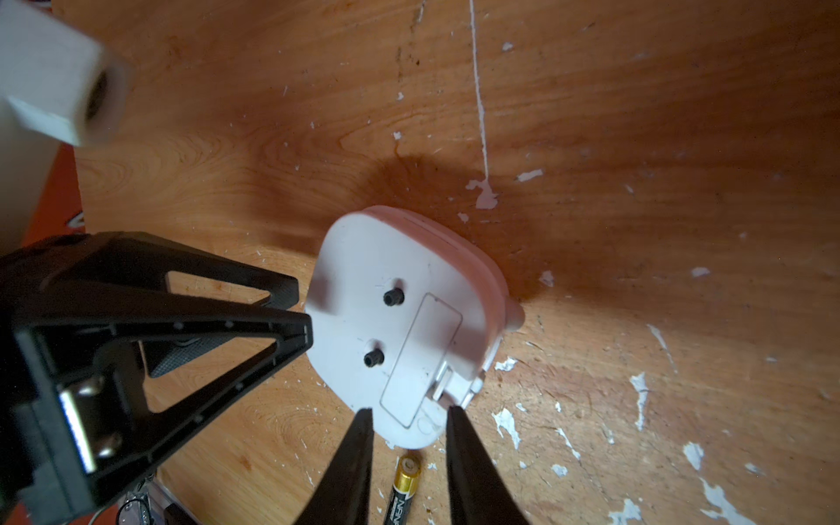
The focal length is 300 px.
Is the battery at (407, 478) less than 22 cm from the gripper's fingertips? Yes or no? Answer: yes
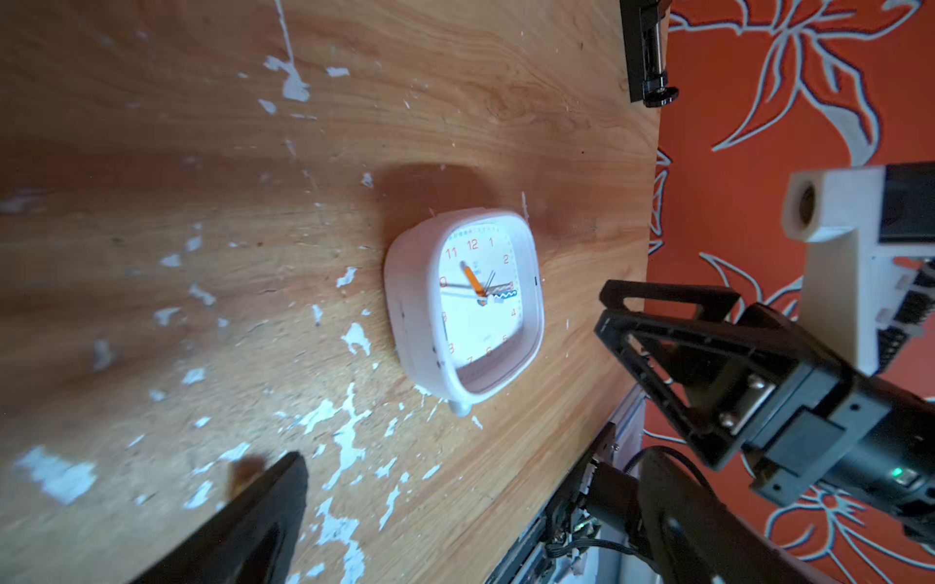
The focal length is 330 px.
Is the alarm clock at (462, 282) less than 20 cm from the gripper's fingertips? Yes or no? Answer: yes
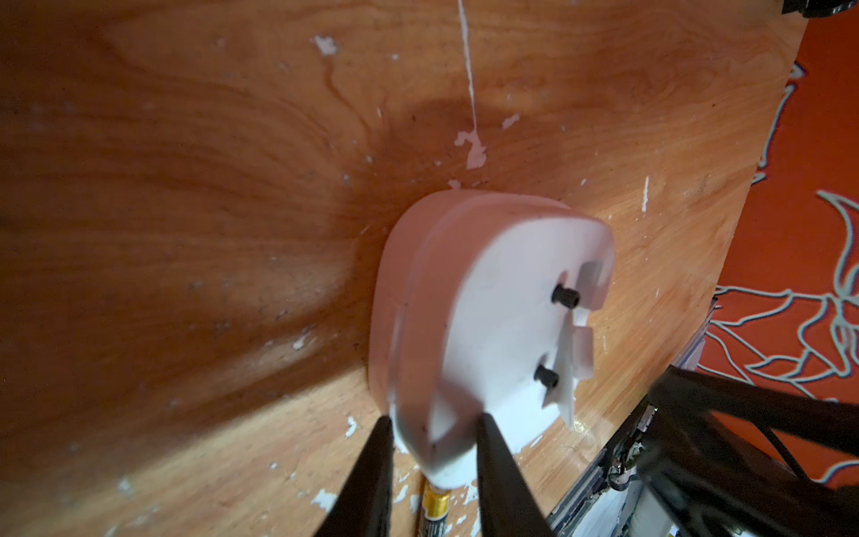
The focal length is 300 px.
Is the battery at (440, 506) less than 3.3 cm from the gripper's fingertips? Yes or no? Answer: no
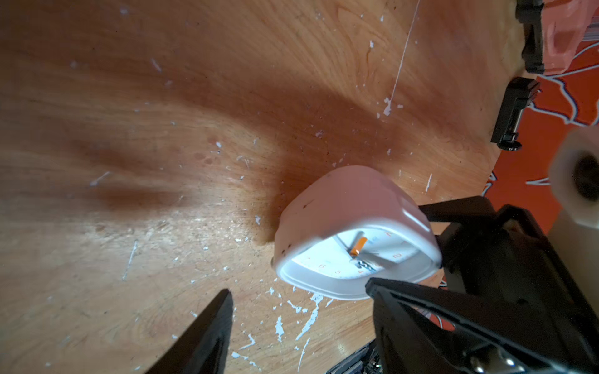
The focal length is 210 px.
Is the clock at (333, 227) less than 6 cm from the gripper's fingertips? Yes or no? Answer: yes
